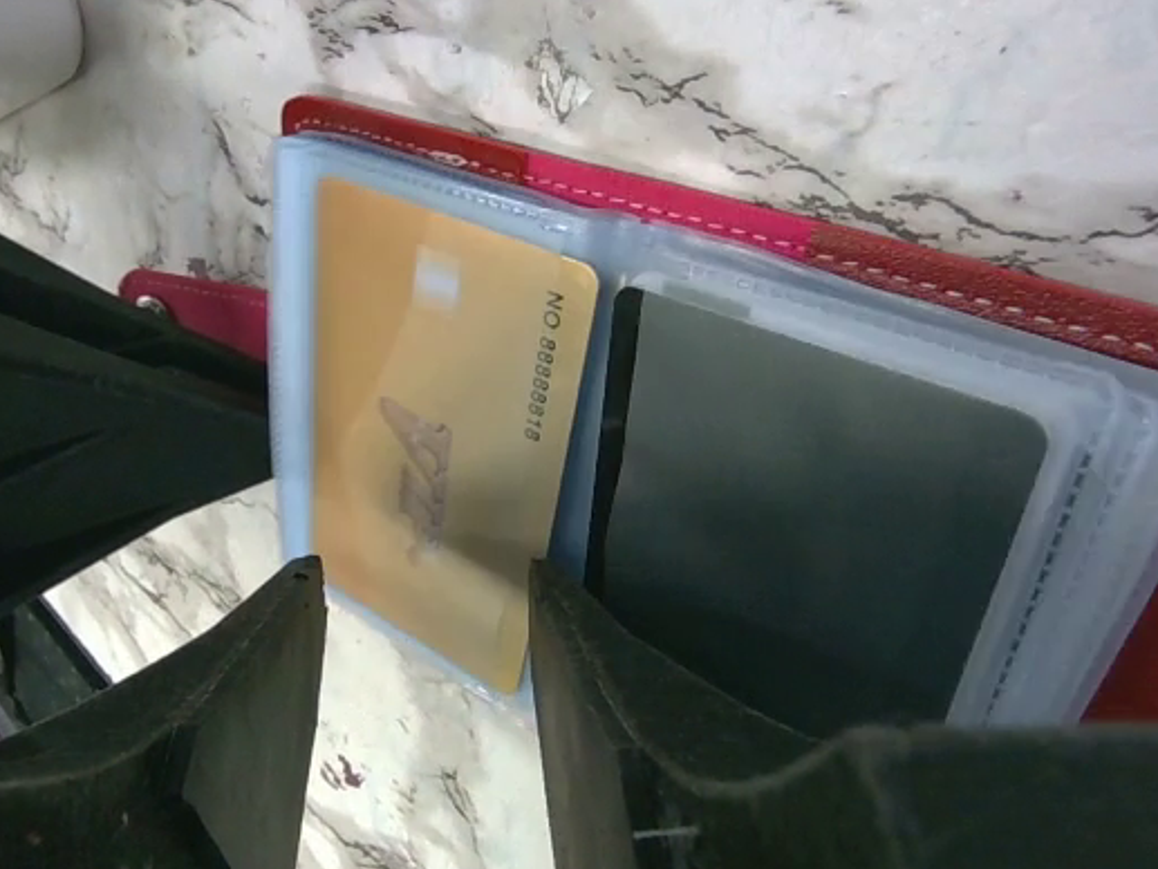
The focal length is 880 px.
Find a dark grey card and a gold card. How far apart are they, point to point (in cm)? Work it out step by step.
Dark grey card: pixel (814, 505), depth ≈ 10.2 cm
Gold card: pixel (455, 325), depth ≈ 13.9 cm
Gap in the image plane ≈ 4.9 cm
Depth gap = 13.9 - 10.2 = 3.7 cm
Straight-line distance = √(gap in the image plane² + depth gap²) = √(4.9² + 3.7²) = 6.1 cm
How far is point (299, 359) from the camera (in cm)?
16.7
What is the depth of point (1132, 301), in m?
0.09
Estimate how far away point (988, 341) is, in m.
0.09
